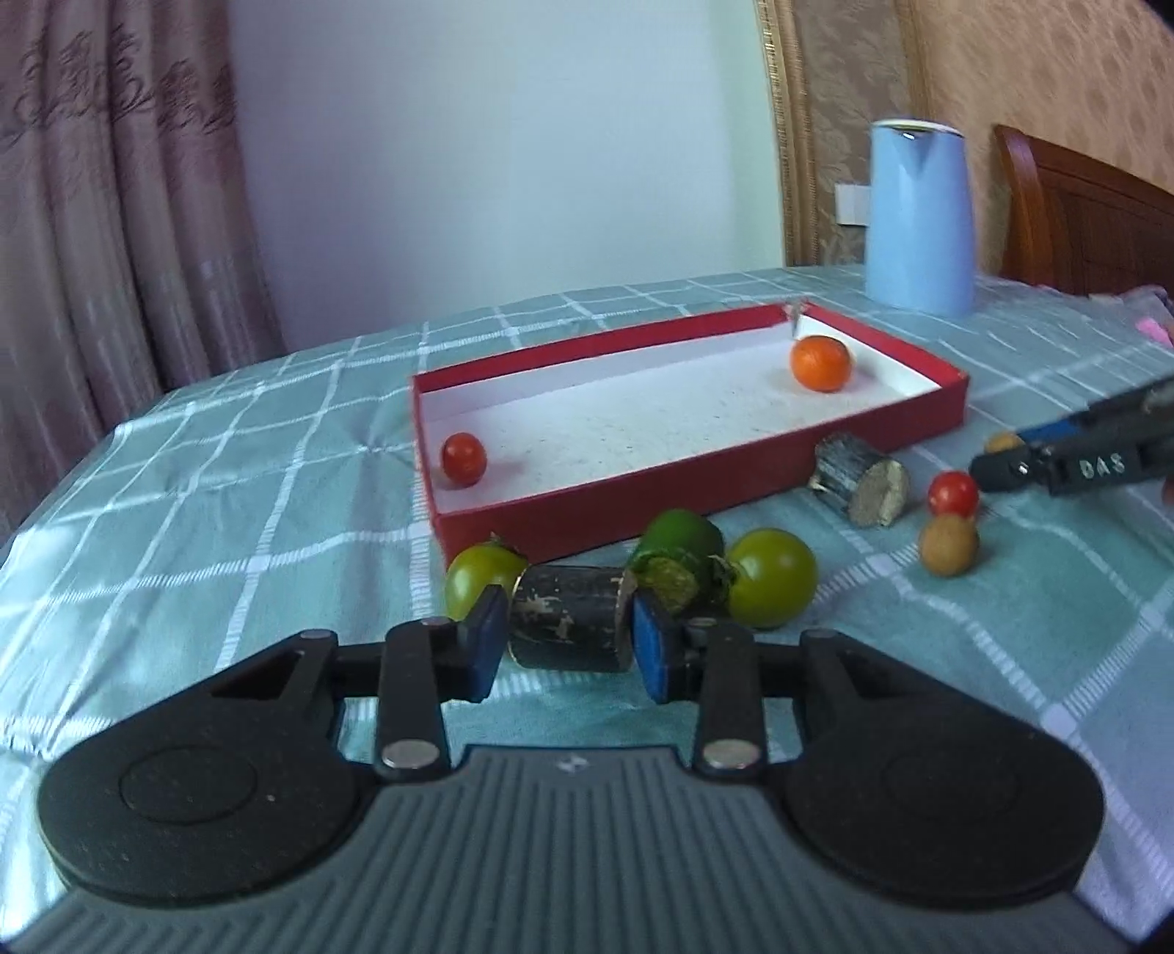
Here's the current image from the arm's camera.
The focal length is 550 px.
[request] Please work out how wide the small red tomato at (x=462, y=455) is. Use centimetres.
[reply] 2.3 centimetres
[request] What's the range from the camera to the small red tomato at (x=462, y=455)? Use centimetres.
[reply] 27.3 centimetres
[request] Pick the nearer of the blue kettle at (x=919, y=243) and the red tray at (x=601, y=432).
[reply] the red tray
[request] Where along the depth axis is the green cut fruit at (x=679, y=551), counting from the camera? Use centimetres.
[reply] 17.5 centimetres
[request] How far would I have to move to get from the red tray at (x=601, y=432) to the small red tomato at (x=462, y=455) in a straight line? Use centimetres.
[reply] 8.7 centimetres
